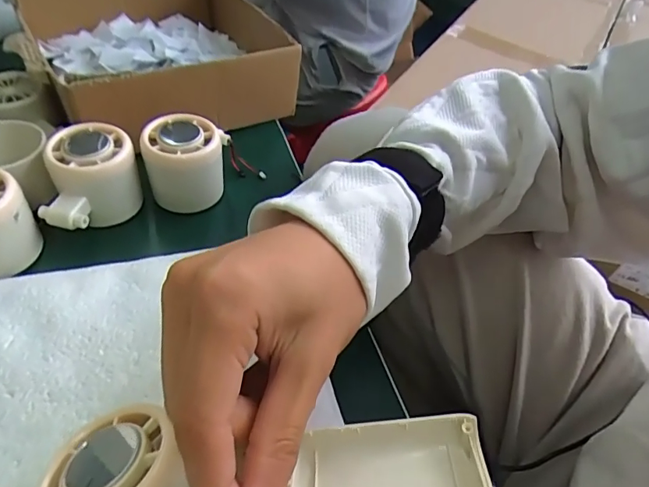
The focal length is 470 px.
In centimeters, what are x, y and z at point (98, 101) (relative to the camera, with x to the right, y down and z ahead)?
(-16.5, -10.4, 34.5)

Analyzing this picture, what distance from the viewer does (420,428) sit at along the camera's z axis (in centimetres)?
19.4

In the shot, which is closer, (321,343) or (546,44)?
(321,343)

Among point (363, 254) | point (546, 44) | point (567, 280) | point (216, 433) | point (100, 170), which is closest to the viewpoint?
point (216, 433)

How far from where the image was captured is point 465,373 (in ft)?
1.228

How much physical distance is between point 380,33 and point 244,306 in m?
0.810

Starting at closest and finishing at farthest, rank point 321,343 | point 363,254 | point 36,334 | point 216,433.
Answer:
point 216,433
point 321,343
point 363,254
point 36,334

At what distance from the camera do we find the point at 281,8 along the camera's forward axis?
85.2cm

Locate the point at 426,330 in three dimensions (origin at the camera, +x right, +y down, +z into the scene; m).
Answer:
(0.080, 0.069, 0.372)

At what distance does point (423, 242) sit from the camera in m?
0.253

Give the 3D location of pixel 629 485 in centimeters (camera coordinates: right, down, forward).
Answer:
(19.0, 15.1, 29.5)

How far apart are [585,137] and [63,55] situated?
1.438 feet

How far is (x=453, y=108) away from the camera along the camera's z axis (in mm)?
283

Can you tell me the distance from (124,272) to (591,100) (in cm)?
31.3

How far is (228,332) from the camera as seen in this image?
6.20 inches

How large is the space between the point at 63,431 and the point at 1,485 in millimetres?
32

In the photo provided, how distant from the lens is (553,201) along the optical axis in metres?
0.300

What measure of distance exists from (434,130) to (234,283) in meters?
0.154

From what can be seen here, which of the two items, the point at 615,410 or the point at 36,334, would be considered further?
the point at 615,410

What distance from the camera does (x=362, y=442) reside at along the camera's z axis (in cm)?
19.4

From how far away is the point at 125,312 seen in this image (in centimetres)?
28.9

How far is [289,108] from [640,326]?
354mm

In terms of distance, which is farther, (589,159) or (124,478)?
(589,159)
